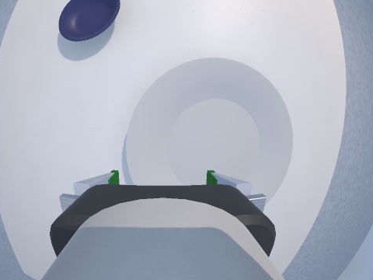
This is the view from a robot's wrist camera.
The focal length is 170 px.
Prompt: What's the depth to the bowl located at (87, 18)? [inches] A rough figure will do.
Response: 7

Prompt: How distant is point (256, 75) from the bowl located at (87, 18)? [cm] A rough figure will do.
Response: 24

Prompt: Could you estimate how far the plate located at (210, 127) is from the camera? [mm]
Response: 211

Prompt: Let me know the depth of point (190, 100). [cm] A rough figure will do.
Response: 20

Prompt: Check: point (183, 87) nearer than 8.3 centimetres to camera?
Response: no

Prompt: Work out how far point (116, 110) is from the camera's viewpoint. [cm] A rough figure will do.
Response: 20

